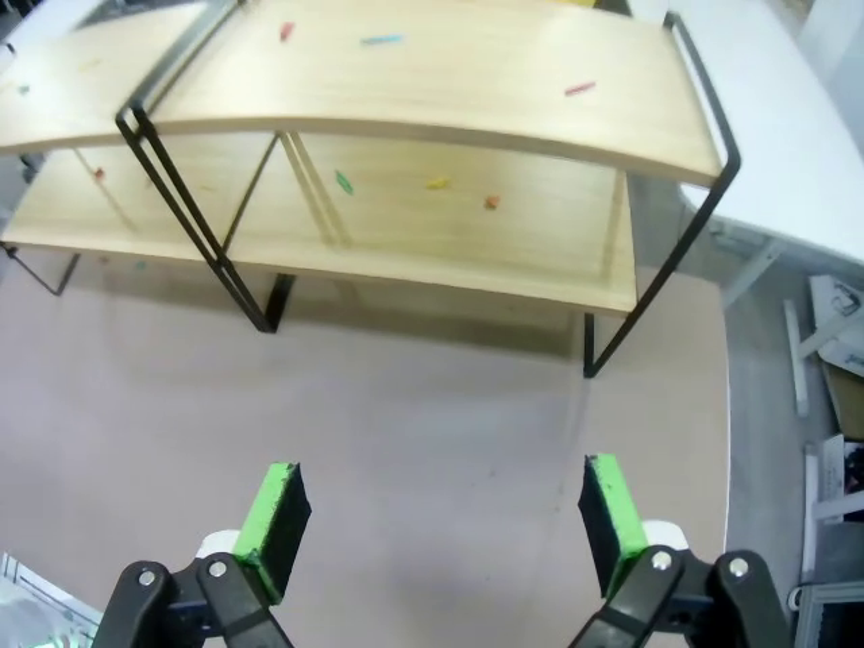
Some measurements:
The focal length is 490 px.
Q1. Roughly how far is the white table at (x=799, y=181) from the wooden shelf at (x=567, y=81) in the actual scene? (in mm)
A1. ~741 mm

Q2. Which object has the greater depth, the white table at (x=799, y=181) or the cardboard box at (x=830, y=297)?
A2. The cardboard box

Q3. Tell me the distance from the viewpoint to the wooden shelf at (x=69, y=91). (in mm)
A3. ~324 mm

